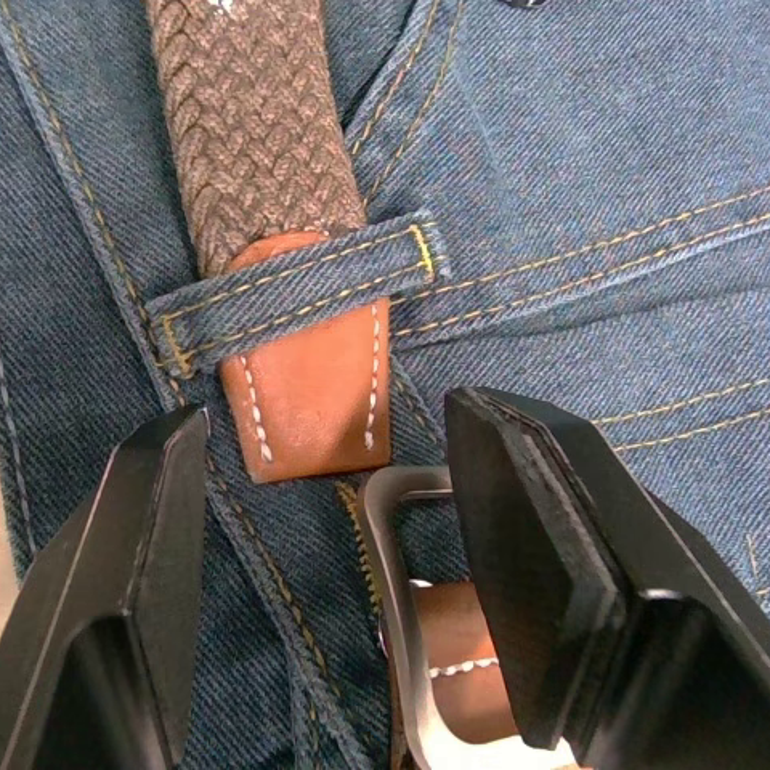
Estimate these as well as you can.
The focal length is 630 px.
If pixels are streamed from the bottom row upward, does the tan leather at pixel <310, 397> arrive before the silver buckle at pixel <374, 514>?
=> No
With scissors working down from the picture's top, which of the silver buckle at pixel <374, 514> or the tan leather at pixel <310, 397> do they reach first?
=> The tan leather
